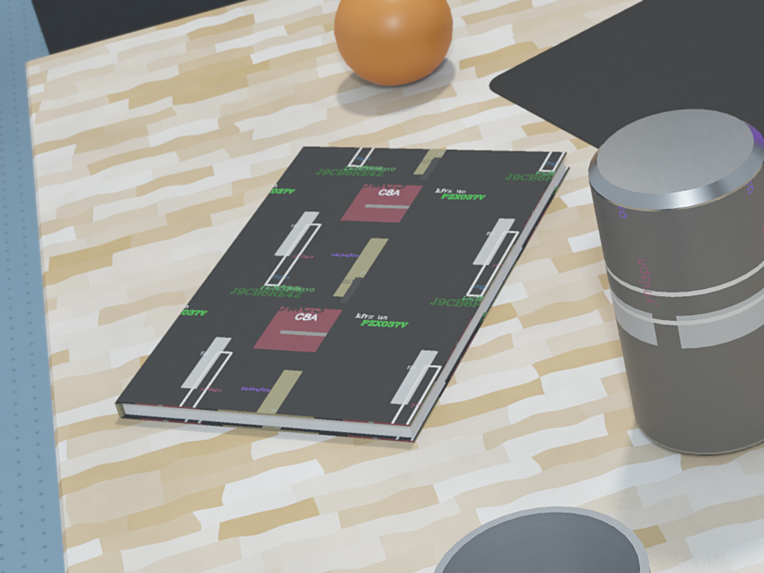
which farther the book at (349, 293) vs the can at (687, 274): the book
point (0, 177)-point (469, 89) closer to camera: point (469, 89)
distance from camera to point (750, 118): 106.5 cm
point (310, 274) distance from viewpoint: 101.8 cm
point (702, 36) camera range: 114.0 cm
sensor-to-point (412, 62) distance: 114.0 cm
point (110, 327) depth: 103.6 cm
